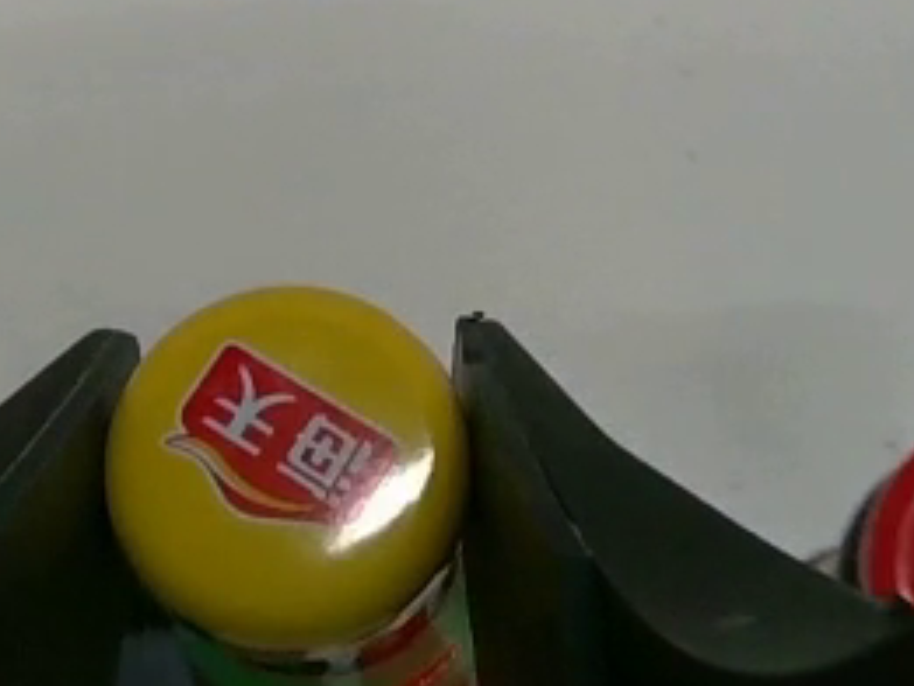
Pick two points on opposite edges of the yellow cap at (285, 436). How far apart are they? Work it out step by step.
Physical size ≈ 3.2 cm
Opposite edges: (285, 288), (285, 649)
Size in the image = 649 - 288 = 361 px
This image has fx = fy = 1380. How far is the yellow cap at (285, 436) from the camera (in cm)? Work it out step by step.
Distance = focal length · physical size / size in the image = 1380 · 3.2 / 361 = 12.2 cm
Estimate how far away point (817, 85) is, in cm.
45.9
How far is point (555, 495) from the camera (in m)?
0.10
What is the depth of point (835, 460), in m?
0.40
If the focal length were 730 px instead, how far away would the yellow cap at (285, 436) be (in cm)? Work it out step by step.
Distance = focal length · physical size / size in the image = 730 · 3.2 / 361 = 6.5 cm
